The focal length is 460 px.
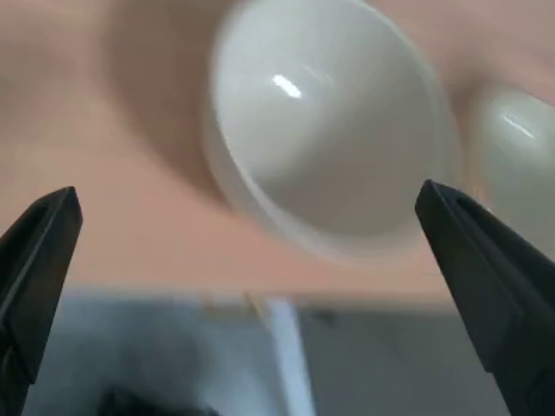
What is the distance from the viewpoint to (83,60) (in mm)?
217

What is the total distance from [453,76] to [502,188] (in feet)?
0.324

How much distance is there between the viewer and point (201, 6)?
10.51 inches

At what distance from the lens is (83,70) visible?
215 mm

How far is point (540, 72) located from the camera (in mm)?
482

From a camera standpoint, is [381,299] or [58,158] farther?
[381,299]

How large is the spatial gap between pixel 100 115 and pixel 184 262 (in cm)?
8.3

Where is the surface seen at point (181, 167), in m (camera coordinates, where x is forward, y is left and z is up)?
(0.232, 0.050, 0.021)

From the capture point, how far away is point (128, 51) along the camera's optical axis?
232mm

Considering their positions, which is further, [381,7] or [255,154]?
[381,7]

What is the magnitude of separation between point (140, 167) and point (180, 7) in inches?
4.06

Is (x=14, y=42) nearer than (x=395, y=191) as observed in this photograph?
Yes

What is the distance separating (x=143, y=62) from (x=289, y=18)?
79 mm

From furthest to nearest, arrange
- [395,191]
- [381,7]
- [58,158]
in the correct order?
[381,7] > [395,191] > [58,158]

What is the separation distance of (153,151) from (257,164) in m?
0.060

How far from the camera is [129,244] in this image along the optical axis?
0.206m

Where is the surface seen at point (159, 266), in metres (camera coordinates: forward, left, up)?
(0.212, 0.056, -0.028)

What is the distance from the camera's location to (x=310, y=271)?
261 millimetres

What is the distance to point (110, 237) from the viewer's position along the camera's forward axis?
202 millimetres

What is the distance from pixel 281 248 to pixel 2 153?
0.147 meters

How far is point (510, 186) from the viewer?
396mm

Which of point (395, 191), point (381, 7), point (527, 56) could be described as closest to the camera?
point (395, 191)

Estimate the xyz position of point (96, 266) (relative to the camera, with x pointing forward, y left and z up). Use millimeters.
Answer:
(195, 81, -26)
